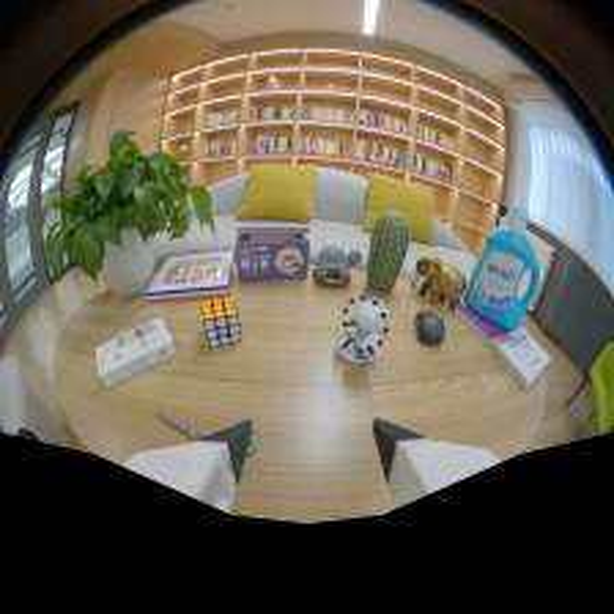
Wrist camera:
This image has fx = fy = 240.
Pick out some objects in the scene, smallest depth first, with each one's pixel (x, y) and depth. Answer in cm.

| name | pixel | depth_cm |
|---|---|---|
| green-handled scissors | [185, 428] | 22.8 |
| white box | [127, 354] | 28.3 |
| rubik's cube | [220, 319] | 33.7 |
| white figurine | [360, 344] | 34.0 |
| black computer mouse | [428, 327] | 38.7 |
| blue detergent bottle | [492, 286] | 41.1 |
| green cactus | [390, 242] | 45.5 |
| gold elephant figurine | [442, 280] | 47.1 |
| purple box | [261, 253] | 50.9 |
| book | [209, 272] | 51.1 |
| yellow pillow | [385, 193] | 114.6 |
| yellow pillow | [283, 193] | 118.0 |

